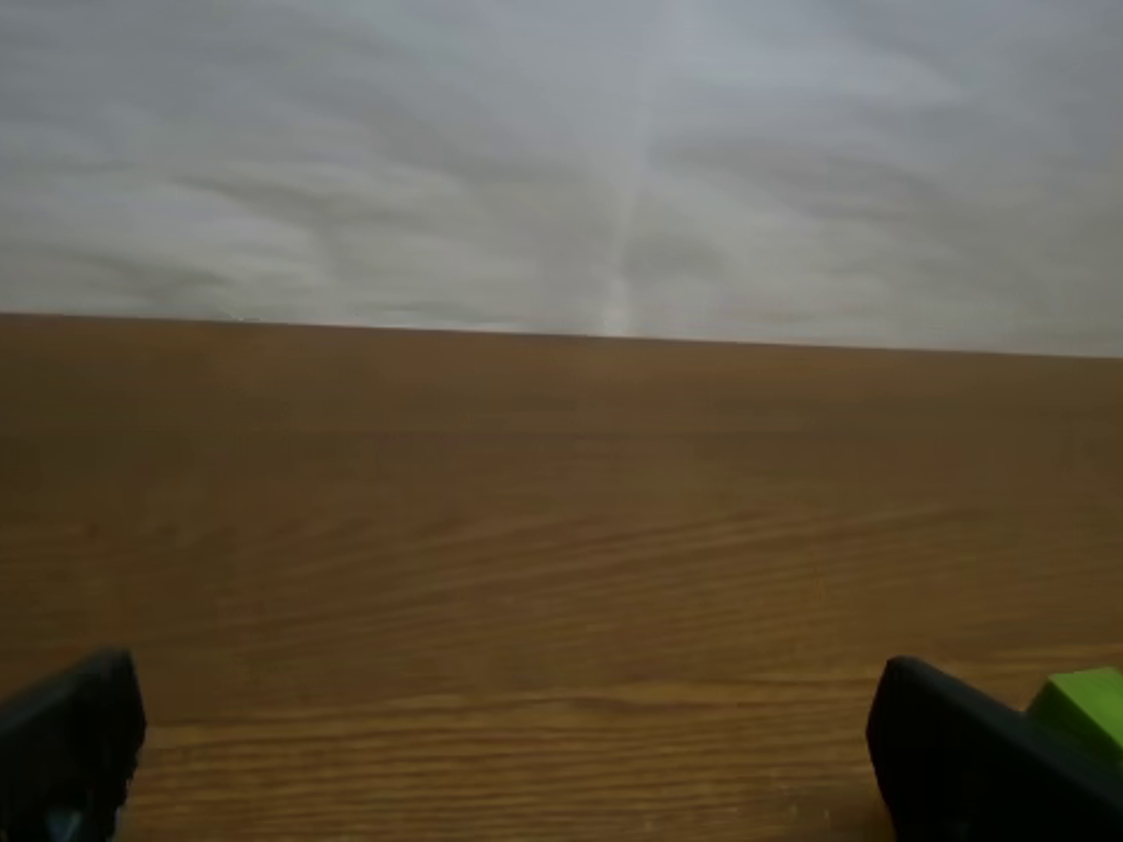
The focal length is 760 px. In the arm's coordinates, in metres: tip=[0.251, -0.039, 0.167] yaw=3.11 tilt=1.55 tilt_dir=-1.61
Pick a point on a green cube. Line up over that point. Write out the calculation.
Green cube: pixel (1091, 705)
Where the gripper would land: below the image
Gap right in the image: about 0.175 m
Gap up in the image: about 0.095 m
Image right, in the arm's axes = (cos(yaw), sin(yaw)) = (cos(3.11), sin(3.11)) = (-1.000, 0.032)
Image up, in the arm's axes = (-sin(yaw), cos(yaw)) = (-0.032, -1.000)
Move = gap right * image right + gap up * image up = 0.175 * (-1.000, 0.032) + 0.095 * (-0.032, -1.000) = (-0.178, -0.089) m
Goal = tip + move = (0.251, -0.039) + (-0.178, -0.089) = (0.073, -0.128) m
Length of the move = sqrt((-0.178)^2 + (-0.089)^2) = 0.199 m
Lined up already (within 0.02 m)? 0.199 >= 0.02, so no
